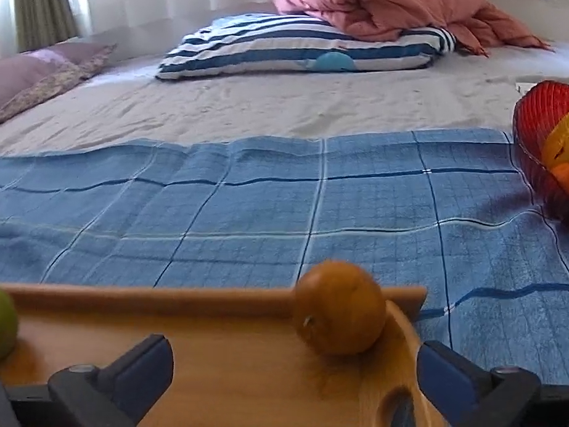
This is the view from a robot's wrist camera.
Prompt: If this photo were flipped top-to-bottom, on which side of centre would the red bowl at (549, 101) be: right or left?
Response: Right

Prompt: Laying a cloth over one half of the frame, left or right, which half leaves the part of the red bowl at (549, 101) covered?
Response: Right

